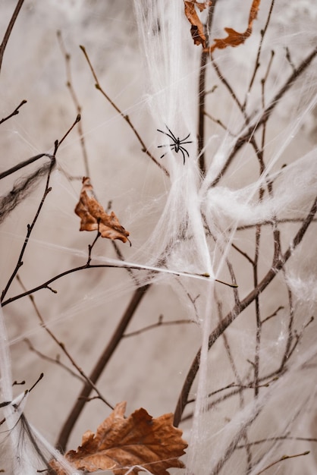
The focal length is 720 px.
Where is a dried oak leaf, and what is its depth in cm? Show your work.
Location: (98, 215)
Edge pixels: (80, 191), (130, 243)
Apparent size = √((130 - 80)² + (243 - 191)²) = 72 px
Real size ≈ 6.9 cm
Distance from the camera = focal length × real size / apparent size = 720 × 6.9 / 72 = 69.0 cm
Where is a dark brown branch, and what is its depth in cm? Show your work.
Location: (100, 366)
Edge pixels: (58, 447), (149, 284)
Apparent size = √((149 - 58)² + (447 - 284)²) = 187 px
Real size ≈ 22.0 cm
Distance from the camera = focal length × real size / apparent size = 720 × 22.0 / 187 = 84.7 cm
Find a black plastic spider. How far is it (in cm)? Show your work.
Location: (175, 143)
Edge pixels: (156, 129), (189, 154)
Apparent size = √((189 - 156)² + (154 - 129)²) = 41 px
Real size ≈ 4.4 cm
Distance from the camera = focal length × real size / apparent size = 720 × 4.4 / 41 = 77.3 cm
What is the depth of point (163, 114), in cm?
75.8
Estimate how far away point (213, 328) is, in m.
0.761
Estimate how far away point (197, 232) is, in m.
0.756
